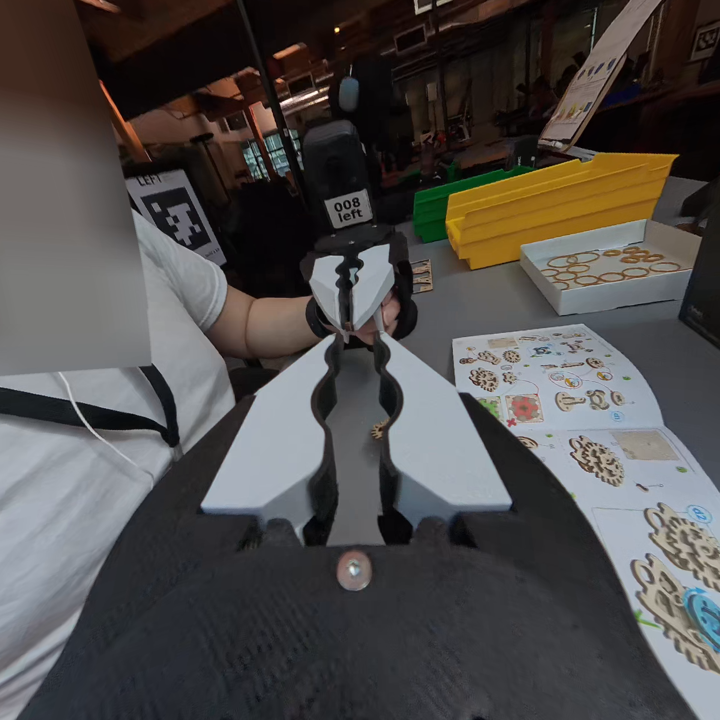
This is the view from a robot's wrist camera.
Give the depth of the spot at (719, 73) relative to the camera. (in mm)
2917 millimetres

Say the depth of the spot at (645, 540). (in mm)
170 millimetres

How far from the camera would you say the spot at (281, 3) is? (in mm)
3650 millimetres

